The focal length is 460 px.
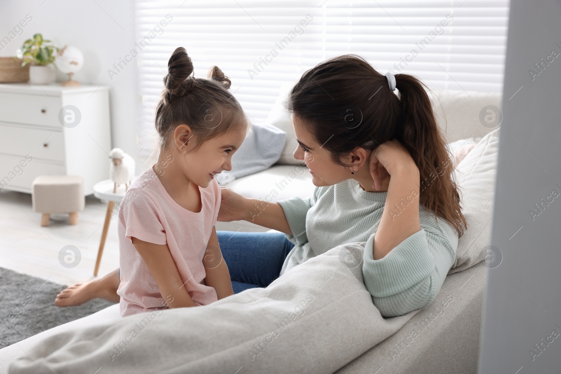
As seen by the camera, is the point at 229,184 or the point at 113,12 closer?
the point at 229,184

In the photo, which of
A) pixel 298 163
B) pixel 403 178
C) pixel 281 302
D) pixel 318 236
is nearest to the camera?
pixel 281 302

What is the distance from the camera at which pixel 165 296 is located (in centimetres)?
100

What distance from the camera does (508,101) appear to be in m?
0.39

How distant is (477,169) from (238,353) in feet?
3.13

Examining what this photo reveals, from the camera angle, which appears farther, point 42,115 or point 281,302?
point 42,115

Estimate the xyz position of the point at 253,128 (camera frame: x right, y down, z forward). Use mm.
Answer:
(-147, -323, 2518)

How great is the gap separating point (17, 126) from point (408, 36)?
2798 millimetres

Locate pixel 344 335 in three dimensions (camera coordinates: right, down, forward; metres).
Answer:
(0.08, 0.19, 0.58)

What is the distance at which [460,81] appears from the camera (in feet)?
8.96

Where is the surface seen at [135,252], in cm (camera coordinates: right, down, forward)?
(-33, 15, 105)

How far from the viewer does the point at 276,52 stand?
3168mm

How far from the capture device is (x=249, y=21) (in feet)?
10.6

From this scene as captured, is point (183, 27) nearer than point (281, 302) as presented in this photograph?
No

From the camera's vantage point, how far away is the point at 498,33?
2.57 metres

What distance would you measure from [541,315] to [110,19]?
370 centimetres

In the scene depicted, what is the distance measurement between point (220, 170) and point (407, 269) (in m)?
0.52

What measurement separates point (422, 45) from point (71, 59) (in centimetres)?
248

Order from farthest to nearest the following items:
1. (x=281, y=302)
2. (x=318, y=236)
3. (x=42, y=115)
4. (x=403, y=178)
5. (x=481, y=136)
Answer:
(x=42, y=115) → (x=481, y=136) → (x=318, y=236) → (x=403, y=178) → (x=281, y=302)

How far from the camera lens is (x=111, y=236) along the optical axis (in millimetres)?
2873

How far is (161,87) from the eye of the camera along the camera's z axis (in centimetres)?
352

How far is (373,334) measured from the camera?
24.7 inches

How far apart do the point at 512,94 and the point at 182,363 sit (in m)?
0.41
